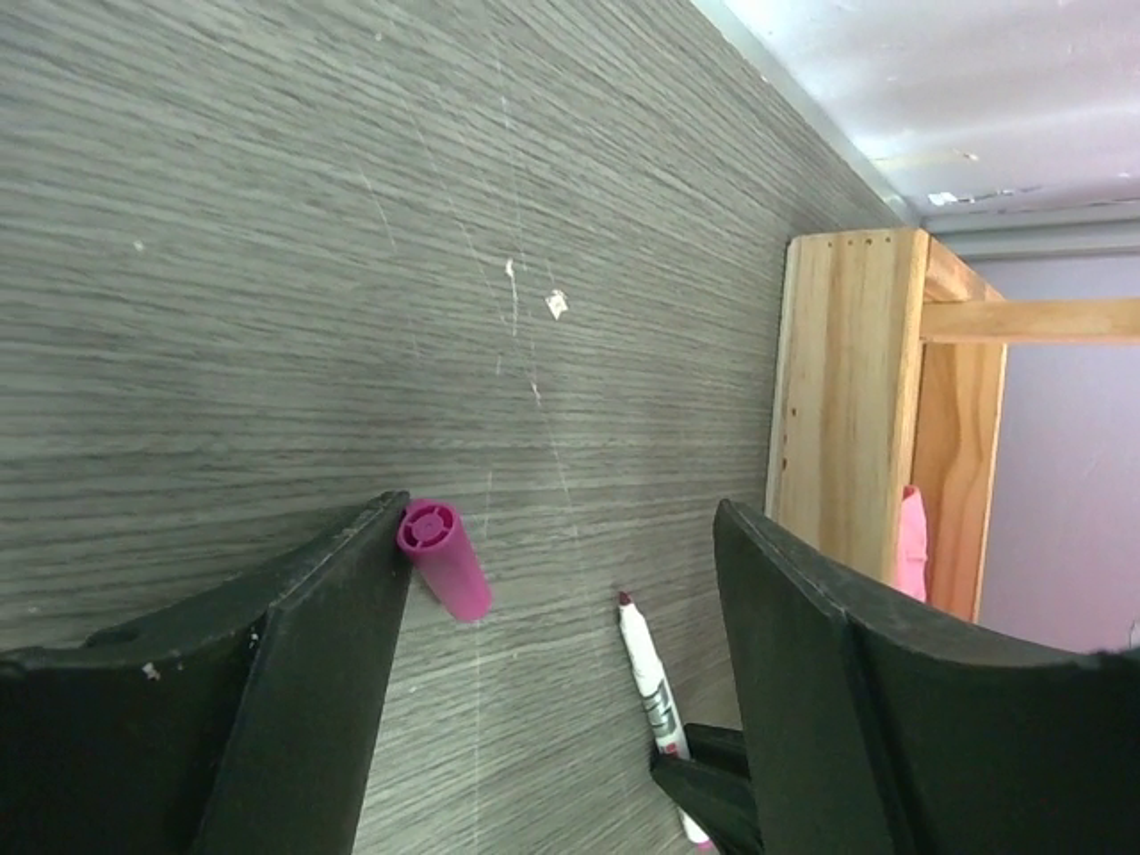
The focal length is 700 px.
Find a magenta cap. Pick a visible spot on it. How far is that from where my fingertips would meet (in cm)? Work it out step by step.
Where the fingertips would meet: at (560, 510), depth ≈ 14.9 cm
Magenta cap: at (433, 538), depth ≈ 13.4 cm
Forward = object depth - fingertip depth = 13.4 - 14.9 = -1.5 cm
Right of the fingertips ≈ -2.4 cm
Down from the fingertips ≈ 0.4 cm
Distance = sqrt(forward^2 + right^2 + down^2) = sqrt((-1.5)^2 + (-2.4)^2 + 0.4^2) = 2.9 cm
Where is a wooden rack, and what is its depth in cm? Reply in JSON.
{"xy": [896, 333], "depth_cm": 26.4}
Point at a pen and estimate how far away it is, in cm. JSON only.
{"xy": [647, 667], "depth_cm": 23.0}
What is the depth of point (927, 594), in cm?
45.5
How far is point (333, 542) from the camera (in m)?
0.11
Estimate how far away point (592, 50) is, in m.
0.18
